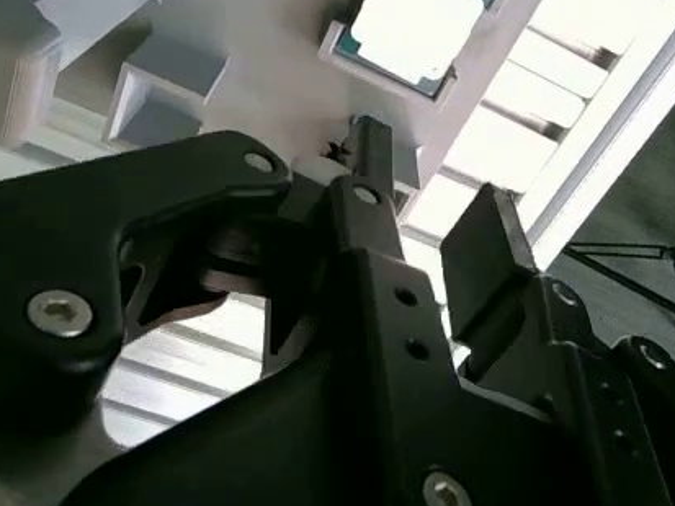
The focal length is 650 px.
For pixel (447, 105) versus the cpu @ (415, 8), the deeper object is pixel (447, 105).
The estimated distance from the cpu @ (415, 8) to pixel (463, 43) is 0.024 meters.
A straight line from pixel (447, 105) to pixel (326, 488) would be 0.242 meters long.
When pixel (463, 43) and pixel (23, 462) are compared by camera distance, the farther is pixel (463, 43).
The scene depth at pixel (59, 229) is 0.080 meters.
The distance from pixel (505, 415) to pixel (59, 229) is 0.060 meters.
The distance between the lens and pixel (17, 368) is 0.065 meters.
